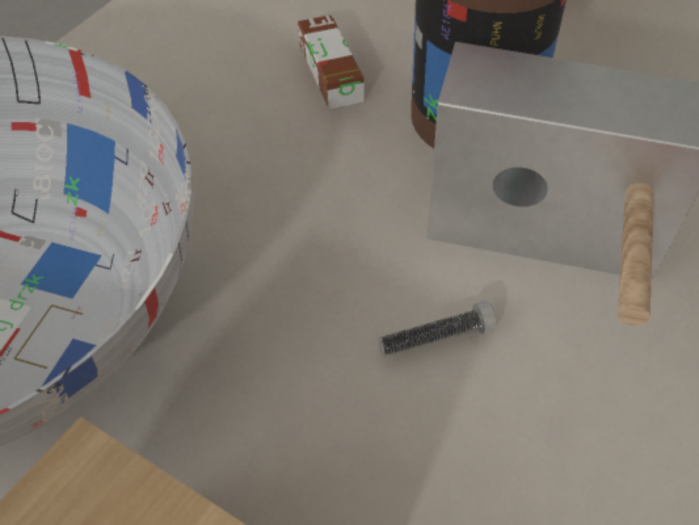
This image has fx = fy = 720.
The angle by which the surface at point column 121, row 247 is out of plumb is 47 degrees.
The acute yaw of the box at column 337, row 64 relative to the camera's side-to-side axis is 72 degrees.
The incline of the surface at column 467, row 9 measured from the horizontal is 89 degrees.
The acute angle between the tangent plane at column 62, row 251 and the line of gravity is 90 degrees.
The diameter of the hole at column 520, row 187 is 21 mm.
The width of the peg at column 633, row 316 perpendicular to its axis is 10 mm.
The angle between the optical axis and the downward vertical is 37 degrees.
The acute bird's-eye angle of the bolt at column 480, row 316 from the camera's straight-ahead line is 76 degrees.
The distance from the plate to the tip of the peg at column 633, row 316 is 55 mm.
